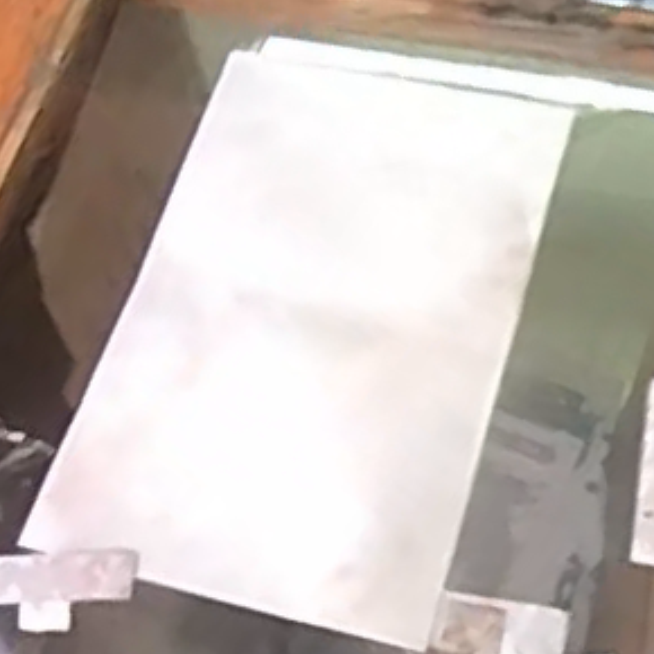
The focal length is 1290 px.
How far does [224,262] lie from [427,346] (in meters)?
0.118

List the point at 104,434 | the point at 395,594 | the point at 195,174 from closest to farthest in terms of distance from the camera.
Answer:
the point at 395,594 < the point at 104,434 < the point at 195,174

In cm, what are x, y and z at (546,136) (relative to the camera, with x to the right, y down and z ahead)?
(12.1, -10.5, 70.4)

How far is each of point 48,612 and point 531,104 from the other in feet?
1.208

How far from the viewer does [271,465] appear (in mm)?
642

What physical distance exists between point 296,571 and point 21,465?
0.154 metres

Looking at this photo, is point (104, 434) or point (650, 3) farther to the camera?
point (650, 3)

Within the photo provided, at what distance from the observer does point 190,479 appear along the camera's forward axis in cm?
64.9

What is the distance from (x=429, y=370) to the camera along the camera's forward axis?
657 mm

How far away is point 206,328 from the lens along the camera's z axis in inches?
26.52

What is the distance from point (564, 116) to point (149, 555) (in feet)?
1.066

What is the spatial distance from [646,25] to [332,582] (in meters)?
0.373

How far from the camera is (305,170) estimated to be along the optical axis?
0.711 m

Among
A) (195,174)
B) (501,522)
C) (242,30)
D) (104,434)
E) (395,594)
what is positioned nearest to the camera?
(395,594)

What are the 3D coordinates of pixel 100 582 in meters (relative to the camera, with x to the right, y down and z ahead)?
(-0.109, 0.123, 0.629)

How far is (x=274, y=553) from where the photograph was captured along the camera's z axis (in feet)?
2.050

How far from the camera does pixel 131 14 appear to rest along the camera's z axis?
86.1 cm

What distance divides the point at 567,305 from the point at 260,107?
54.5 centimetres

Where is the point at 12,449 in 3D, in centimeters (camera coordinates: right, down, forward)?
(-15.9, 6.2, 66.6)

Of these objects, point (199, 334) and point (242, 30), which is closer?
point (199, 334)

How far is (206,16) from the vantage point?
80.6cm

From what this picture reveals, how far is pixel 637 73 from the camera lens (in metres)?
0.724

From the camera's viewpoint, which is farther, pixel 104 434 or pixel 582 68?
pixel 582 68
